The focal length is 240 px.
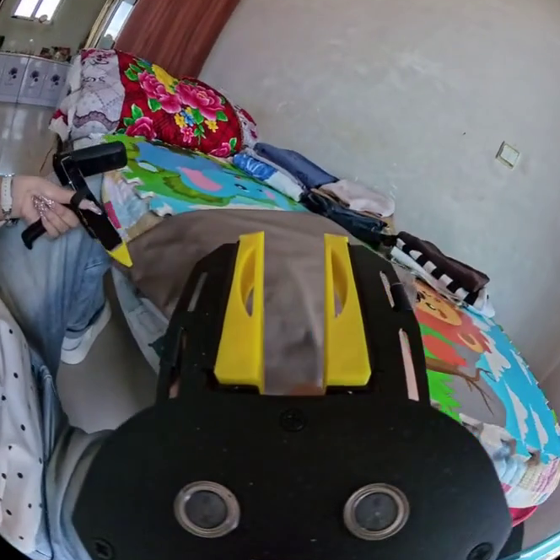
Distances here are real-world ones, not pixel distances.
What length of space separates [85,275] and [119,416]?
20.56 inches

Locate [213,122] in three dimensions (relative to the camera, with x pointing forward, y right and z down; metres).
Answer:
(1.096, -0.382, -0.856)

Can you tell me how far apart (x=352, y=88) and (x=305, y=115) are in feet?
1.166

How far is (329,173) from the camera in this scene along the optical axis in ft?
4.504

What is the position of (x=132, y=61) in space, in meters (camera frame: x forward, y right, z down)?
(0.726, -0.786, -1.055)

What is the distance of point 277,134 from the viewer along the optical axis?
1434 millimetres

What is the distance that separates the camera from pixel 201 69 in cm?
149.2

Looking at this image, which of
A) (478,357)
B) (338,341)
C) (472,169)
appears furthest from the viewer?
(472,169)

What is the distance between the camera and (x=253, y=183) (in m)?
1.035

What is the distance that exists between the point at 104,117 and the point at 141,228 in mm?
640

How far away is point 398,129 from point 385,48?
577mm

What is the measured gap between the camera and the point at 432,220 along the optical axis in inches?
46.33

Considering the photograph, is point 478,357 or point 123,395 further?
point 123,395

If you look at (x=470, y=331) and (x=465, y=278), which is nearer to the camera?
(x=470, y=331)

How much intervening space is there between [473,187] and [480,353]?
3.505 feet

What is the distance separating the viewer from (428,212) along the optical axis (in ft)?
3.854

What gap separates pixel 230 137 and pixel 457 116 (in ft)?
4.490

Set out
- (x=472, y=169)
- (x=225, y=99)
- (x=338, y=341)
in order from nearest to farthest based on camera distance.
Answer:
(x=338, y=341) < (x=472, y=169) < (x=225, y=99)

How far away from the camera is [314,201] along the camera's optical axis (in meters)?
1.035

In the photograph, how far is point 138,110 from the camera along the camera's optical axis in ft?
2.305

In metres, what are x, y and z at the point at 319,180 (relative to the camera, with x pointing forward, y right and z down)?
(1.108, 0.199, -0.494)

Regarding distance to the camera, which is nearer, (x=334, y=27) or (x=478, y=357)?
(x=478, y=357)

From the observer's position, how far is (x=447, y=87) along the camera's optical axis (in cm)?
85.3
